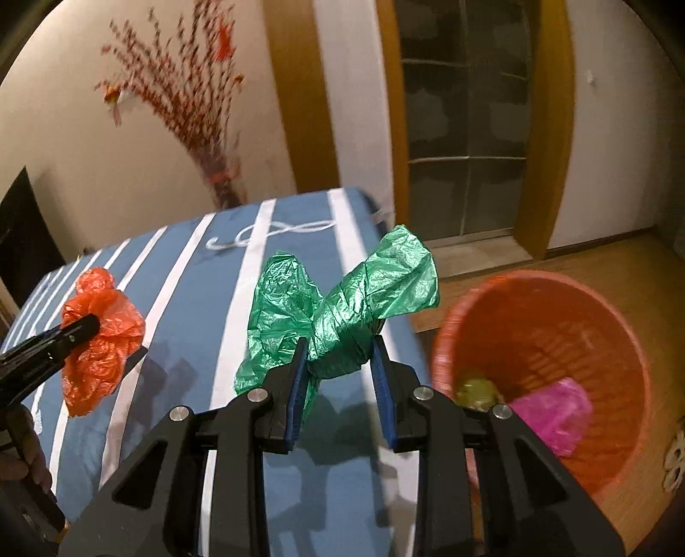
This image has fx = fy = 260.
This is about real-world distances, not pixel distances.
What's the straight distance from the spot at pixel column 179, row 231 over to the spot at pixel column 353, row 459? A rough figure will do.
20 inches

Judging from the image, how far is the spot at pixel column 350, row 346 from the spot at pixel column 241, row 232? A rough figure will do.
14 inches

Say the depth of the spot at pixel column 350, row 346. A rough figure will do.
4 inches

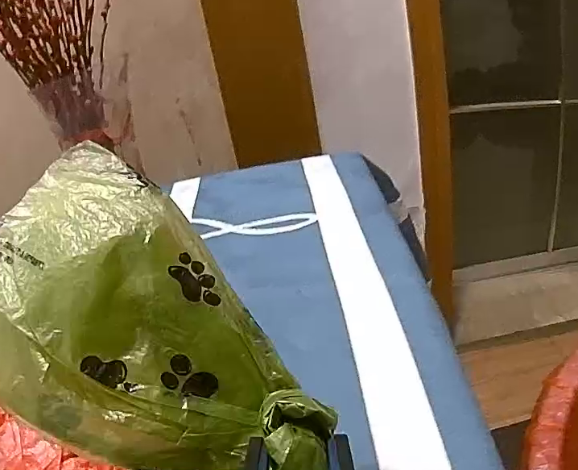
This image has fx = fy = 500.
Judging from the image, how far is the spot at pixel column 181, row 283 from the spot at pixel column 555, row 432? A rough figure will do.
7 inches

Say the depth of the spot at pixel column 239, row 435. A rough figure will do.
4 inches

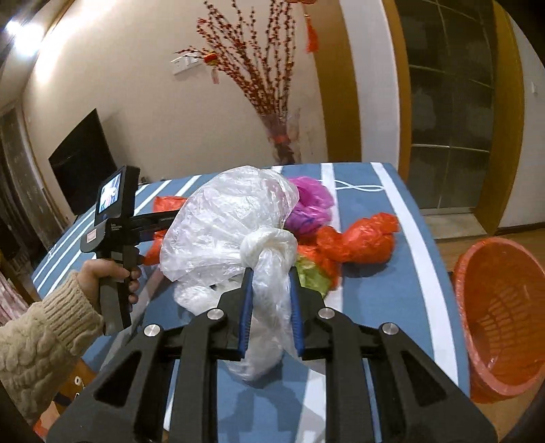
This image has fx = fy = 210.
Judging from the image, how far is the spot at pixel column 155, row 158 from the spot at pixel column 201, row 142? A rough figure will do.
14 inches

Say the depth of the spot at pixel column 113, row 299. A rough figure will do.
7 inches

